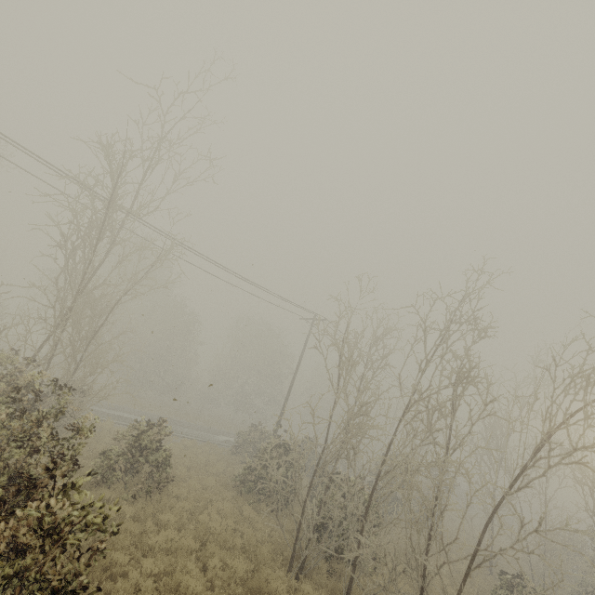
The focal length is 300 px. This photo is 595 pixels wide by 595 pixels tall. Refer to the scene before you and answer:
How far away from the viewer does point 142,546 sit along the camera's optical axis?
857 centimetres

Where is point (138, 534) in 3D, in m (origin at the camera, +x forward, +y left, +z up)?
(8.96, 4.77, -7.13)

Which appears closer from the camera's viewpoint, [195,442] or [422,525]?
[422,525]

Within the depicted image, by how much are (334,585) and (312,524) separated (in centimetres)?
181

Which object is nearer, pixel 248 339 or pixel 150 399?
pixel 150 399

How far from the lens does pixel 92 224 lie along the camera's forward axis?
1253 centimetres

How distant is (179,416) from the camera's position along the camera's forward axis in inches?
1347

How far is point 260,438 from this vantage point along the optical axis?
23.8 metres

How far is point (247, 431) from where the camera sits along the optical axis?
952 inches

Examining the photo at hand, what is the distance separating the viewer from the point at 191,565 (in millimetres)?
8242

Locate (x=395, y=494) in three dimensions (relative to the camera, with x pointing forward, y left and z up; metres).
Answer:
(19.91, -6.56, -13.16)

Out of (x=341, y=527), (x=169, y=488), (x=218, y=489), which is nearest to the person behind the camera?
(x=341, y=527)

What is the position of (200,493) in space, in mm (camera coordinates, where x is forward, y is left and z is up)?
(14195, 4636, -9338)

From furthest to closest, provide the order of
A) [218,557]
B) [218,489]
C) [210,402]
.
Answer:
[210,402] → [218,489] → [218,557]

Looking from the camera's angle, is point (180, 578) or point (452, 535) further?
point (452, 535)

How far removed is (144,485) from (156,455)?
88.2 inches

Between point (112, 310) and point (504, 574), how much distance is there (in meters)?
20.4

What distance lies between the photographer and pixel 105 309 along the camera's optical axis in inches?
603

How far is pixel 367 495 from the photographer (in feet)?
40.3

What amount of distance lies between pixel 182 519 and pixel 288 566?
398 centimetres
